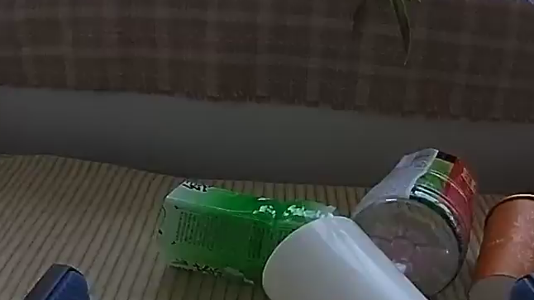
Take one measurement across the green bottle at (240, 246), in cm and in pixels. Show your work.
True span ≈ 5.8 cm
Opposite edges: (236, 277), (249, 193)
Span in pixels = sqrt((249 - 236)^2 + (277 - 193)^2) = 85 px
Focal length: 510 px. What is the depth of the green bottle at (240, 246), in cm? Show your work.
Depth = focal length * true span / span in pixels = 510 * 5.8 / 85 = 34.8 cm
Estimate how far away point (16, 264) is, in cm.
32.9
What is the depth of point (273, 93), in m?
0.489
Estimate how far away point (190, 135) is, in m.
0.505
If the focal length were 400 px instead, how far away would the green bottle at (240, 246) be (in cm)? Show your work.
Depth = focal length * true span / span in pixels = 400 * 5.8 / 85 = 27.3 cm
